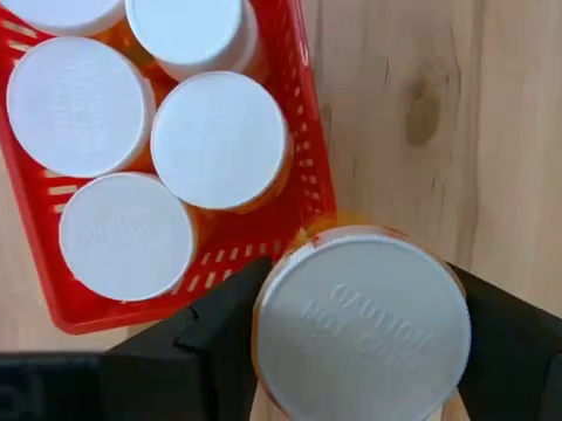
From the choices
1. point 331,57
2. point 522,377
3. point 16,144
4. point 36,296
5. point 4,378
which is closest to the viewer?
point 4,378

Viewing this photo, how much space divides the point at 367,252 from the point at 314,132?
75 mm

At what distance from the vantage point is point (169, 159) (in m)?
0.13

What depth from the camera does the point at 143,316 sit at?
15.0 centimetres

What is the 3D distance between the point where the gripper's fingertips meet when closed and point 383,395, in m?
0.04

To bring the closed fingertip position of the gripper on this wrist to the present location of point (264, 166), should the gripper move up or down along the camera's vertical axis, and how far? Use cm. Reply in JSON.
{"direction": "up", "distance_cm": 3.4}

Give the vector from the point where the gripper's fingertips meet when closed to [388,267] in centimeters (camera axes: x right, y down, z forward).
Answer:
(-0.1, -0.9, -3.5)

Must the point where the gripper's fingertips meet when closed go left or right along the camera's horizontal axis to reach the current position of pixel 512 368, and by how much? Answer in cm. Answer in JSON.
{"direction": "right", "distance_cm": 2.0}

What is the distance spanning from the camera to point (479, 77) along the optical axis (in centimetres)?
18.5

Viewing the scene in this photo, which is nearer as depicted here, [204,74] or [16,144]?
[204,74]

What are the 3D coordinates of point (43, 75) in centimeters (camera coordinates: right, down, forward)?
(-7.6, -4.3, 13.0)

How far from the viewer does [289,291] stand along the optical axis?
75 millimetres

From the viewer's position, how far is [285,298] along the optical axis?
75mm

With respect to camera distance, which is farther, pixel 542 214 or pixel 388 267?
pixel 542 214

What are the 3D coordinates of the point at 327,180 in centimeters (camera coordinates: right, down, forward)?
(1.7, -1.1, 14.1)

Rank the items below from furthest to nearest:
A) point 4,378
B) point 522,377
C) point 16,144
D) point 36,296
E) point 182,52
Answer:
1. point 36,296
2. point 16,144
3. point 182,52
4. point 522,377
5. point 4,378

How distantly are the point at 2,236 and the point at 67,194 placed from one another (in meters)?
0.08

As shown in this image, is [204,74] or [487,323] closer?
[487,323]

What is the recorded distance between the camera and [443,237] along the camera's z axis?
19.6cm

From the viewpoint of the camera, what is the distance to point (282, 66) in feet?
0.49

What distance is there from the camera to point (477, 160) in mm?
190

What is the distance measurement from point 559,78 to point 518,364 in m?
0.18

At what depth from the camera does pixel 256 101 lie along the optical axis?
0.12 meters

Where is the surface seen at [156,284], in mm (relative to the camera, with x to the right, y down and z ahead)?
(-42, 26, 135)

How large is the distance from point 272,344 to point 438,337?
0.03 metres

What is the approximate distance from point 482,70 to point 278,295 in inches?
6.91

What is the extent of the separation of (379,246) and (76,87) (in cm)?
11.2
